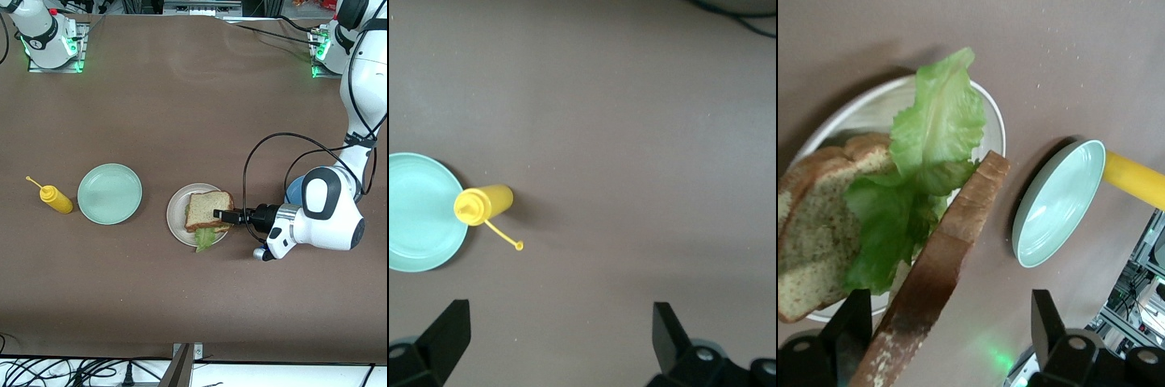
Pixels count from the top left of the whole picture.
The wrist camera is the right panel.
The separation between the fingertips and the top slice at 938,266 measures 3 centimetres.
